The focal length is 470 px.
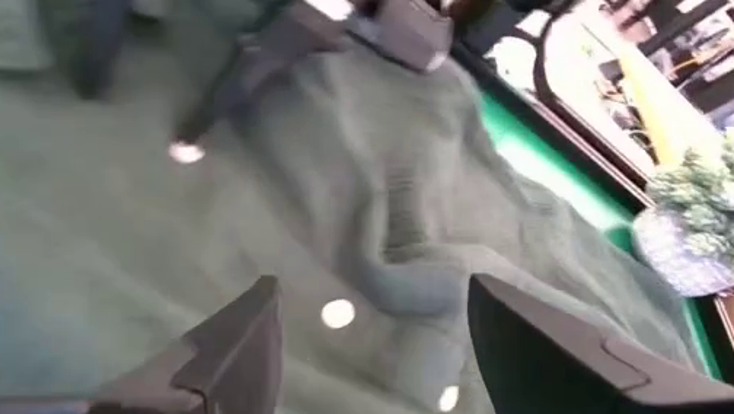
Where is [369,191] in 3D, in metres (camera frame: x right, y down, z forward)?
(0.001, -0.007, 0.229)

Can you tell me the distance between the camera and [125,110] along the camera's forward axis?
0.602ft

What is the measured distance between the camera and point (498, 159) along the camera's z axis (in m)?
0.361

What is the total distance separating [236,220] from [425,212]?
3.94 inches

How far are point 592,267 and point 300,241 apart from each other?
0.275 meters

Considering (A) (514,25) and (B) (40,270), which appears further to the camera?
(A) (514,25)

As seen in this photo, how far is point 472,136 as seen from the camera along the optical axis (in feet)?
1.134

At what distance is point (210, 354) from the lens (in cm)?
6.6

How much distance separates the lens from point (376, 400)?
6.52 inches

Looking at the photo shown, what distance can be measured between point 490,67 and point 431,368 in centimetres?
31.4

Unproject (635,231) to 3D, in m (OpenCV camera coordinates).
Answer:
(0.251, 0.023, 0.462)

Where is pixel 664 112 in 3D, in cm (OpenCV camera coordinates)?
(46.7, -14.7, 78.4)

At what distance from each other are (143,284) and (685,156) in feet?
1.488

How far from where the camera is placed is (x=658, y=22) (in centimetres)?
382.9

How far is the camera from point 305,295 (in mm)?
196

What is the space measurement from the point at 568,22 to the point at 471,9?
0.254 feet

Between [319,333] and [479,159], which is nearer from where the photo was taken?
[319,333]

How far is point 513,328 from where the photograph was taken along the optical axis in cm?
8.5

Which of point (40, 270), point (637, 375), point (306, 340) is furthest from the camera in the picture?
point (306, 340)

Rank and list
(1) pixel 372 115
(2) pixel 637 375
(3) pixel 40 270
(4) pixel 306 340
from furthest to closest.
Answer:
(1) pixel 372 115
(4) pixel 306 340
(3) pixel 40 270
(2) pixel 637 375

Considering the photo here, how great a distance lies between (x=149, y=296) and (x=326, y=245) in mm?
84

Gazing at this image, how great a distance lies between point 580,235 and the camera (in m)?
0.396

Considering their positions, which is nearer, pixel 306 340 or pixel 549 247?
pixel 306 340
